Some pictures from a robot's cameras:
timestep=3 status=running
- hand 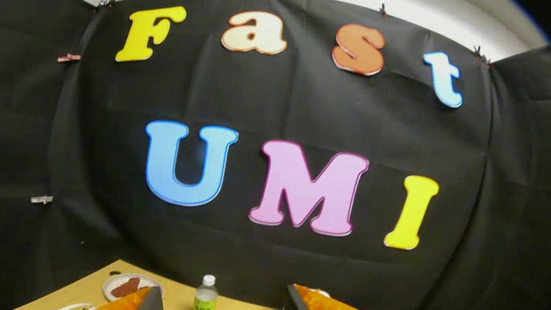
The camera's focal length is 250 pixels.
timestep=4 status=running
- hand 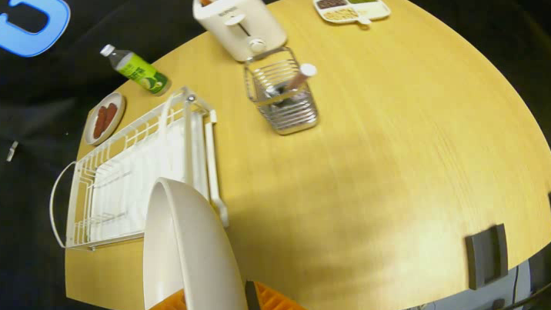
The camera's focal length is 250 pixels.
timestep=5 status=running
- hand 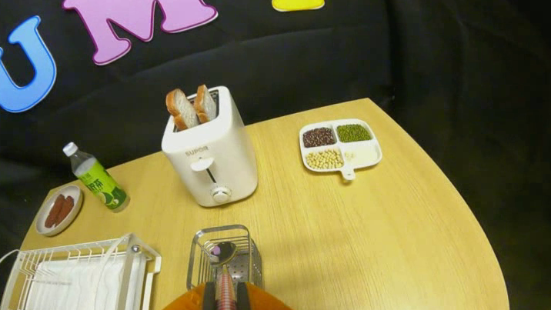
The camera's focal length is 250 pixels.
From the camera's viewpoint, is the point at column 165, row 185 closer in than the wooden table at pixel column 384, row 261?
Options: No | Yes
No
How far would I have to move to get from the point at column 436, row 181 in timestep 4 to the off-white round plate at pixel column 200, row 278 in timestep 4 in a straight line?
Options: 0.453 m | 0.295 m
0.295 m
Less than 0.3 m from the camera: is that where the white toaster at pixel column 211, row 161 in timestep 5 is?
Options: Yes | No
No
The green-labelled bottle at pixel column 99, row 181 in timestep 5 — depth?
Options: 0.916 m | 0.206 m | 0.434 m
0.434 m
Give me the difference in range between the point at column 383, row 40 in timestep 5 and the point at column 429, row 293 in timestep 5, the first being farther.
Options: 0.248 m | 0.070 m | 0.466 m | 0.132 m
0.466 m
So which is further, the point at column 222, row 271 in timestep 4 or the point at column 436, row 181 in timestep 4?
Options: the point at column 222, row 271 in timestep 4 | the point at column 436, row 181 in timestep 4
the point at column 436, row 181 in timestep 4
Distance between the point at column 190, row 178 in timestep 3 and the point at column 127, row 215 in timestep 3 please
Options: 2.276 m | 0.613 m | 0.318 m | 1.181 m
0.318 m
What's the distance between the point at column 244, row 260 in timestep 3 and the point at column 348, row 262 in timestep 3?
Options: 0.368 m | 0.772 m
0.368 m
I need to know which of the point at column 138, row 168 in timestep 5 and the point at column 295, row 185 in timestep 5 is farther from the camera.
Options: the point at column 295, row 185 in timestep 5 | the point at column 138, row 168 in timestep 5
the point at column 138, row 168 in timestep 5
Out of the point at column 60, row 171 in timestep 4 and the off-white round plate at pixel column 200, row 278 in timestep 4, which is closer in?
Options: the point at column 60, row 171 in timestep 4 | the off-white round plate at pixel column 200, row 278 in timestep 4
the off-white round plate at pixel column 200, row 278 in timestep 4
